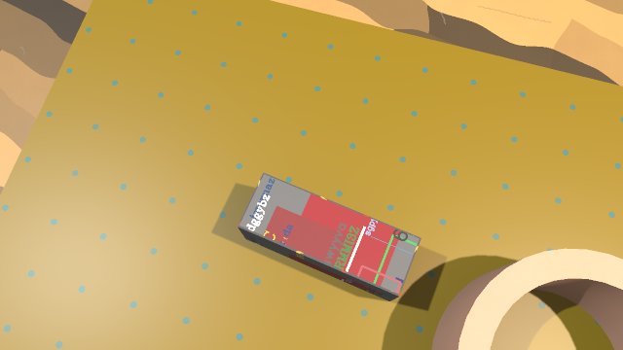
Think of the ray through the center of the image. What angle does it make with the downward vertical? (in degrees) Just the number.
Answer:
17
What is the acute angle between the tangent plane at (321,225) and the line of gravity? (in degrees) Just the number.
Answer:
90
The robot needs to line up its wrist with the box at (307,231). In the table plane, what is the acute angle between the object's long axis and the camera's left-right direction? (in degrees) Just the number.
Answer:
23
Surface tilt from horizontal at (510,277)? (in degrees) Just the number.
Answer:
0
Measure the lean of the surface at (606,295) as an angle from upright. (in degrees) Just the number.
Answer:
0
